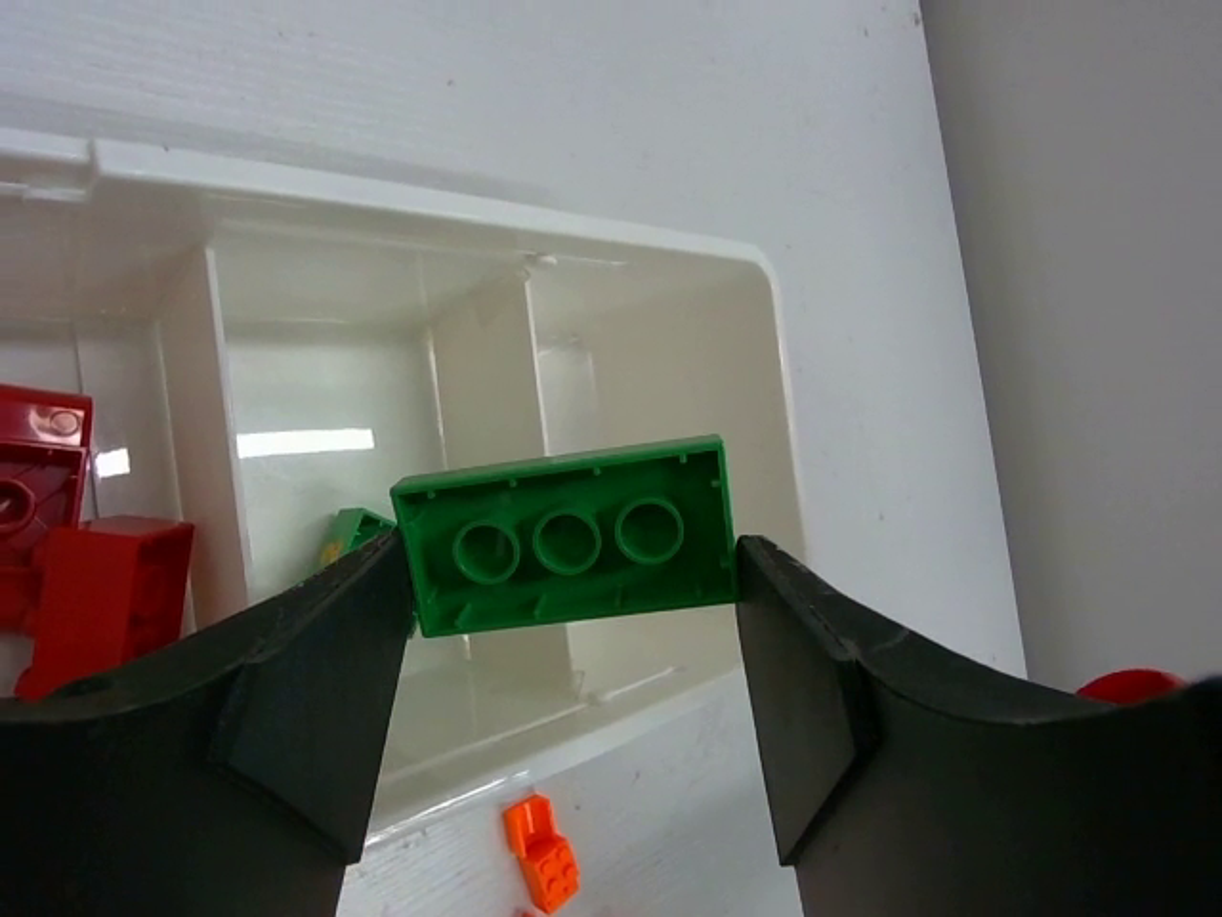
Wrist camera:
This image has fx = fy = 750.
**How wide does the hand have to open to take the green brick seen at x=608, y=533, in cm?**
3 centimetres

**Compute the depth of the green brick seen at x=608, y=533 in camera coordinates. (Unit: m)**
0.14 metres

